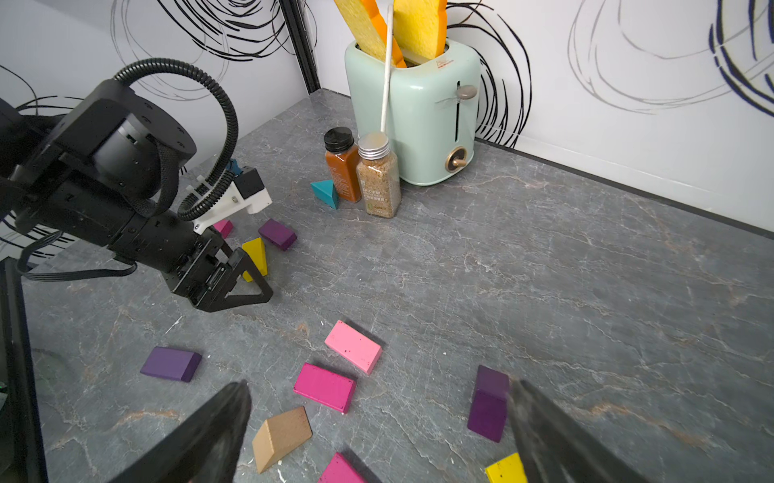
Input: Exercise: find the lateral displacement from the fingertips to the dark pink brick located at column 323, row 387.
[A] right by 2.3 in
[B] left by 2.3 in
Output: [B]
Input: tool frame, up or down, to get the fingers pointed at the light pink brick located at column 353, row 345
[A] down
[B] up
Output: [A]
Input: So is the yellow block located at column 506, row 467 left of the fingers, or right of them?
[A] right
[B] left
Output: [A]
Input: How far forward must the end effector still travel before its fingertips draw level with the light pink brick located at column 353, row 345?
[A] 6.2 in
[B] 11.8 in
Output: [A]
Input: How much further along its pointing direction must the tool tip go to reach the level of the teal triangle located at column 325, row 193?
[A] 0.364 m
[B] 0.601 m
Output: [A]
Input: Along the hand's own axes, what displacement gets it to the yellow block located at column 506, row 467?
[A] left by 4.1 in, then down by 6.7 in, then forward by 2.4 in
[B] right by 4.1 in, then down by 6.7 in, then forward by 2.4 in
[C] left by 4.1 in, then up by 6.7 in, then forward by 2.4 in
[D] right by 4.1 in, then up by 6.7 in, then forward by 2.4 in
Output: [B]
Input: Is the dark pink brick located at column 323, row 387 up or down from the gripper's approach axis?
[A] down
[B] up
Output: [A]
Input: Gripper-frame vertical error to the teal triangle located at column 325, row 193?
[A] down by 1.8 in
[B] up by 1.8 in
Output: [A]
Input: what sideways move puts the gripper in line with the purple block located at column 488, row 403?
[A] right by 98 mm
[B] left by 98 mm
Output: [A]
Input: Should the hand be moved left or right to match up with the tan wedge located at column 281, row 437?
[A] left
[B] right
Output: [A]
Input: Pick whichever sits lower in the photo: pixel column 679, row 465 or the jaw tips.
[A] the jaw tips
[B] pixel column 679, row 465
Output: [B]
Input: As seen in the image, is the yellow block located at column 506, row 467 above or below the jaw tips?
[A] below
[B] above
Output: [A]
